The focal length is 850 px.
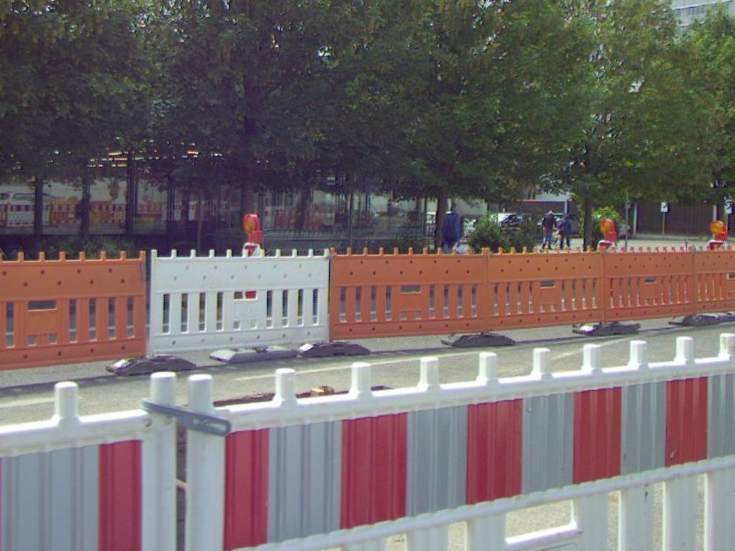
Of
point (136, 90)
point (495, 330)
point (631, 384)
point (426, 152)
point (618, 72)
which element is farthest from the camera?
point (618, 72)

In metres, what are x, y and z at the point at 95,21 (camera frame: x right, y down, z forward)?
(-3.99, -3.59, 11.87)

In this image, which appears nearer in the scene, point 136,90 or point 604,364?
point 604,364

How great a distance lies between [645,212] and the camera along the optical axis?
5983 cm

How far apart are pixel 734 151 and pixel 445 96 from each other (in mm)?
14277

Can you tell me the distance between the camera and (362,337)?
383 inches

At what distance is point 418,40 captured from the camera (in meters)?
18.5

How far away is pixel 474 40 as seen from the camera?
62.3 ft

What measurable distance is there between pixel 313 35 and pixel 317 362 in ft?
27.2

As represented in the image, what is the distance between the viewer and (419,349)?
32.7 ft

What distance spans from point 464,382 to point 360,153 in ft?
37.3

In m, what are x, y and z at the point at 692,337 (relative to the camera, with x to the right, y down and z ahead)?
(4.02, 0.71, 11.54)

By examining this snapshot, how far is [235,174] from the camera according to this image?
1727cm

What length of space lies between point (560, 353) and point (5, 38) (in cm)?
925

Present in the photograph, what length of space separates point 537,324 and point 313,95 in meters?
6.65

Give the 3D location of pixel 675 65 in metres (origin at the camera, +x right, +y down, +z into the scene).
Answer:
(9.03, -6.06, 26.59)

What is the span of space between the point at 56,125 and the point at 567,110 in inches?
481

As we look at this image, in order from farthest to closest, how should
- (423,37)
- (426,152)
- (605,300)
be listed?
(426,152)
(423,37)
(605,300)

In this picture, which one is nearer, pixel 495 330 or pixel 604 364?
pixel 604 364

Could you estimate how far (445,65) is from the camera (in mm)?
19244

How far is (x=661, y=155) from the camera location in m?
24.3

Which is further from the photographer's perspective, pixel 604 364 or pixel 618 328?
pixel 618 328

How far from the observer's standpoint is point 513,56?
65.9 feet
